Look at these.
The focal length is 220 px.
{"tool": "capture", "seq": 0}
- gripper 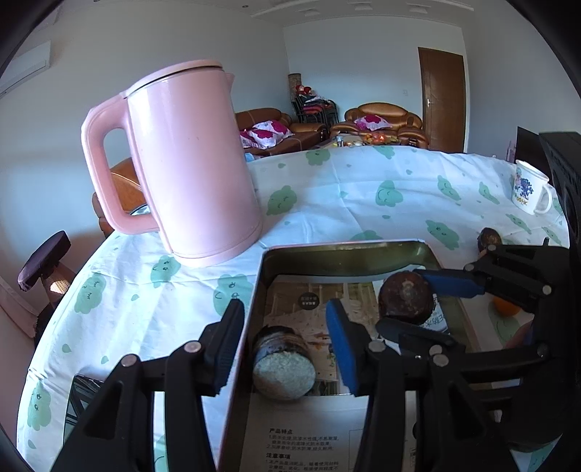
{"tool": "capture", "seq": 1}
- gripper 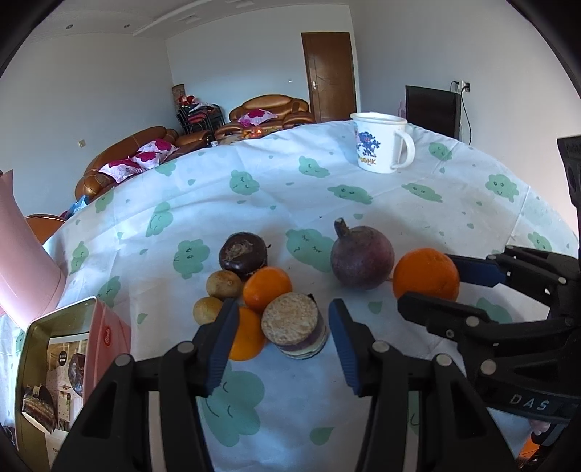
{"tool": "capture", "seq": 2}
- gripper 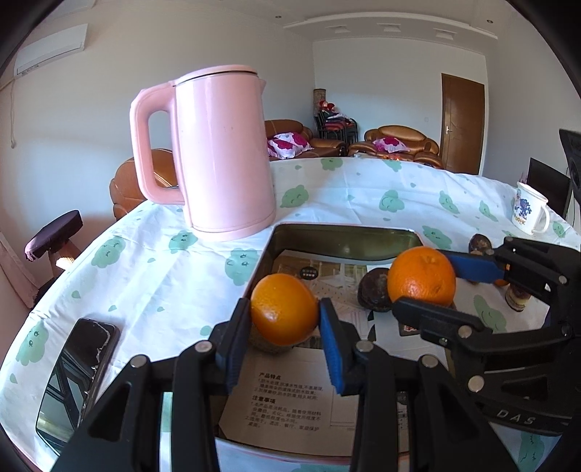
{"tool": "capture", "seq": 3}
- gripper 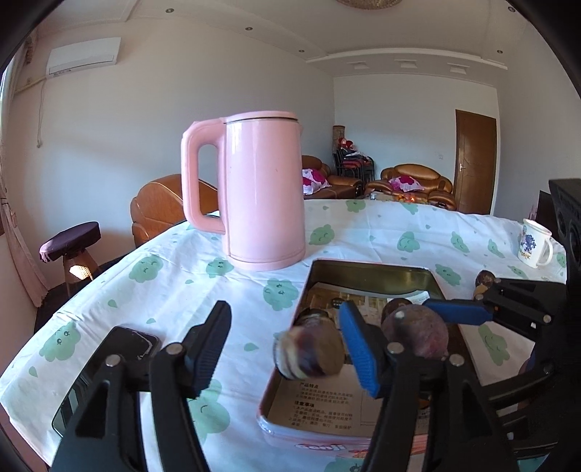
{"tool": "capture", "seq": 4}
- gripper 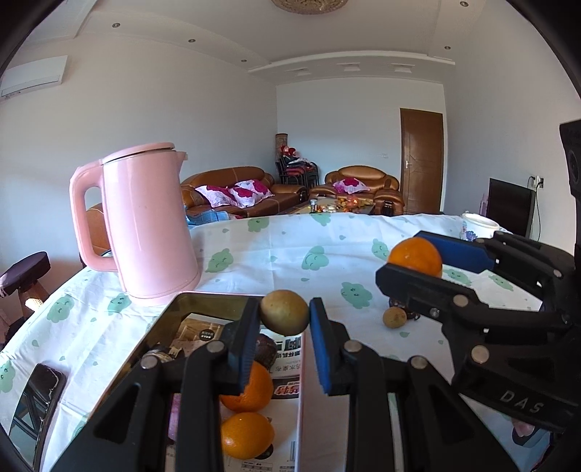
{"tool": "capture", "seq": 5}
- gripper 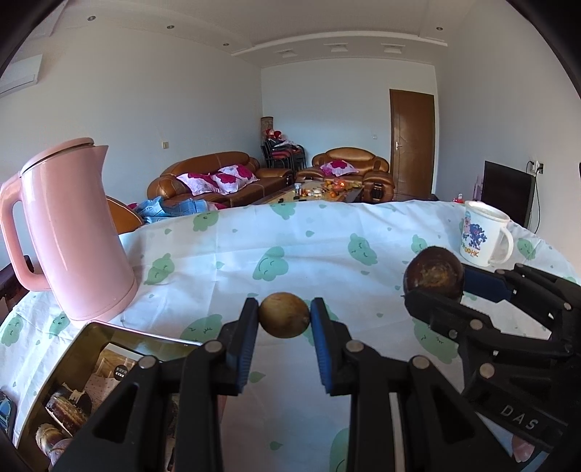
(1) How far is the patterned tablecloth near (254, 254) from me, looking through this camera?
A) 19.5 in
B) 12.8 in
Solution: B)
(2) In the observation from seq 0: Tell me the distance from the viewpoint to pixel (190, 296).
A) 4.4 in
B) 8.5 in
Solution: B)
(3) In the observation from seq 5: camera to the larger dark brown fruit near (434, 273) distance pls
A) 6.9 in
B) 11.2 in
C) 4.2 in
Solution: C)
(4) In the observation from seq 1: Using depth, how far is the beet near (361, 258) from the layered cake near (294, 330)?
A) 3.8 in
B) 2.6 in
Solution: B)
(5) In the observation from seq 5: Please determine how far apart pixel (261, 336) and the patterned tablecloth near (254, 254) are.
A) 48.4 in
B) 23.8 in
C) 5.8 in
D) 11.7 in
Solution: C)
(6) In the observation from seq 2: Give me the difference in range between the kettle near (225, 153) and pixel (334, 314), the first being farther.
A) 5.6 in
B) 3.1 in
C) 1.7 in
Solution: A)
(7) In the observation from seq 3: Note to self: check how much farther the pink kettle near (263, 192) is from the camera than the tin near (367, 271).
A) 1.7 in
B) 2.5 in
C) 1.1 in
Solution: A)
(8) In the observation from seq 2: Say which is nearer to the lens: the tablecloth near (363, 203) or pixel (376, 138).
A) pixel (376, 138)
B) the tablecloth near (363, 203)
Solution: B)
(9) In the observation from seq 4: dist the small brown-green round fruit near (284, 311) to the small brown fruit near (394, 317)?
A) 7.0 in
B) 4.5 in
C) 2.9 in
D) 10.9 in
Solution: A)
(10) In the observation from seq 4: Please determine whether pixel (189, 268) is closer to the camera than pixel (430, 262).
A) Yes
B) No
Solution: B)
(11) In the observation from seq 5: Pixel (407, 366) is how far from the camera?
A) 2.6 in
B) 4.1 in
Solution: A)
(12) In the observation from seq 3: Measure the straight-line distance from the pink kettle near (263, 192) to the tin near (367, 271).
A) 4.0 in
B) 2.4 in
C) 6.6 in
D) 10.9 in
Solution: C)
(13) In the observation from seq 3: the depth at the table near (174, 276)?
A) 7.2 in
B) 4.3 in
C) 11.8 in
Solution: C)
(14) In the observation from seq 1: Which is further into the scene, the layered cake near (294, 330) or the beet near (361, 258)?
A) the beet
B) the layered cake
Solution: A)
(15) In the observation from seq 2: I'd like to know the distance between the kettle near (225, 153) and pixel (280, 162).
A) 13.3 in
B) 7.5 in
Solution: B)
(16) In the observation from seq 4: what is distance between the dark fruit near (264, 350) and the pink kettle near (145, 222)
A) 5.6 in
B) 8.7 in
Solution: B)
